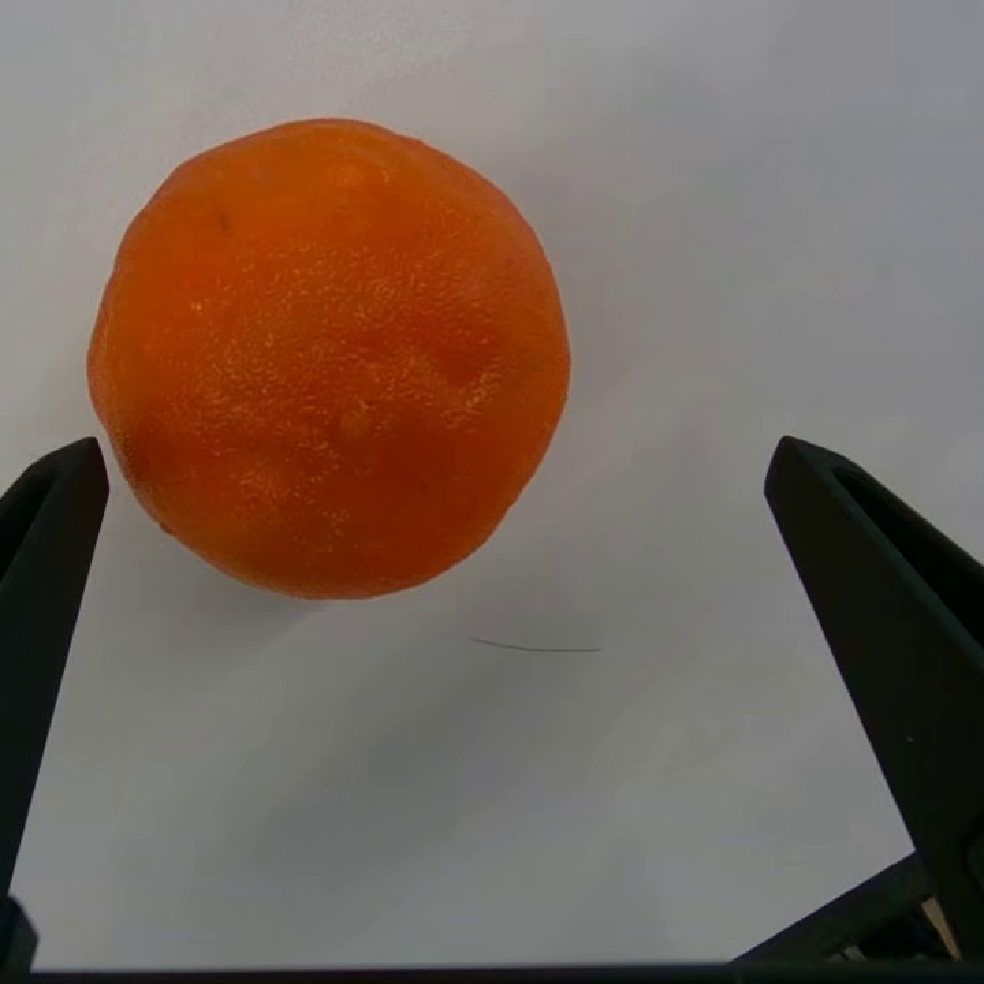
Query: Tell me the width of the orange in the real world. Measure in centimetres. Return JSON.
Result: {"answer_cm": 6.6}
